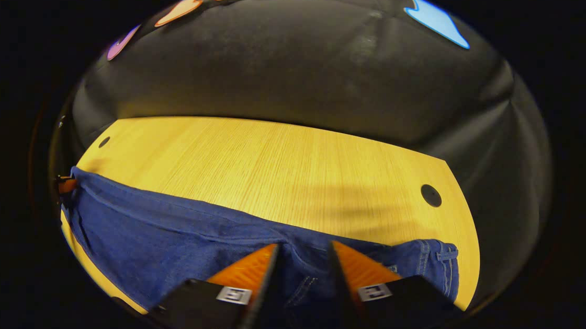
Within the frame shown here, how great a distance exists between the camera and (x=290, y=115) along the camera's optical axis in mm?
333

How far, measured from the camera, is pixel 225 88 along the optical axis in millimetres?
289

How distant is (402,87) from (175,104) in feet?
1.642

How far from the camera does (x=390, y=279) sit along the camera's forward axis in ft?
0.205

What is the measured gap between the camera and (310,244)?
0.160 m

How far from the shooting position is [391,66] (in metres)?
0.212

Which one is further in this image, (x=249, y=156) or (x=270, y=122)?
(x=270, y=122)

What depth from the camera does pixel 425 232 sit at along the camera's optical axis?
18.0cm

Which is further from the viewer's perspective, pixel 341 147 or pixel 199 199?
pixel 341 147

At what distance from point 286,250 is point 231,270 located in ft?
0.229

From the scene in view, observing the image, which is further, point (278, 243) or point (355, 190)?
point (355, 190)

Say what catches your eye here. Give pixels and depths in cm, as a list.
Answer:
- yellow wooden table (260, 162): 25.9 cm

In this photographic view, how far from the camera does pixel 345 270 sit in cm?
8.2

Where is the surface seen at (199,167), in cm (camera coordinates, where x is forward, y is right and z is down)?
(23.7, -14.8, 0.3)

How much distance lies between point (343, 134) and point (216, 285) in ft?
1.153

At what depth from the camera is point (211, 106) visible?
0.323 m

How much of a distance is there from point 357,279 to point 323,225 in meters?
0.118

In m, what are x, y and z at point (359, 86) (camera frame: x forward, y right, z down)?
(0.261, 0.118, -0.166)
